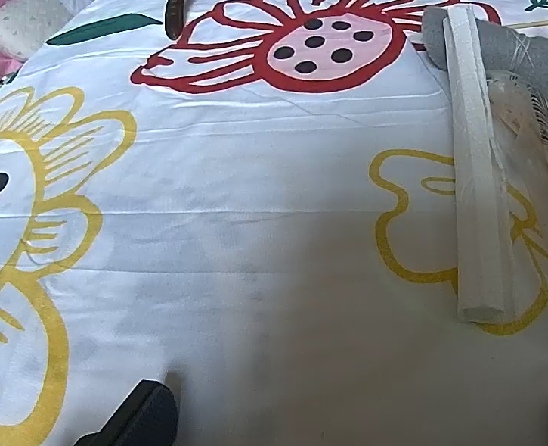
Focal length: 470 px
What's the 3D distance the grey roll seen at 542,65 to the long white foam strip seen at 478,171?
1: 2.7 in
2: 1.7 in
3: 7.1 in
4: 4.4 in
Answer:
1
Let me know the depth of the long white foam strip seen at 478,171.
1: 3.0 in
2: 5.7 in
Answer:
2
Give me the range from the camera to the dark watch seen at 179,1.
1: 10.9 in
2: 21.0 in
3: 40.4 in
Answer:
1
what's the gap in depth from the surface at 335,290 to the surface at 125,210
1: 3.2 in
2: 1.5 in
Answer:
2
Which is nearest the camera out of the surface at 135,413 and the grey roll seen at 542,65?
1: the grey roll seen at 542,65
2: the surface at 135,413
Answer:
2
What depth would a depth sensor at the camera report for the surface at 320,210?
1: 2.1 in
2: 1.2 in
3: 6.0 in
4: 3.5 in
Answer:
3
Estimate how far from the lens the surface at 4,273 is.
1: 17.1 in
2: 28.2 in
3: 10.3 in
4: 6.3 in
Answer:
4
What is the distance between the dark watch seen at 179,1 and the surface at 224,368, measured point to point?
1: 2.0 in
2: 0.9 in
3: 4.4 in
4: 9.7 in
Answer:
4
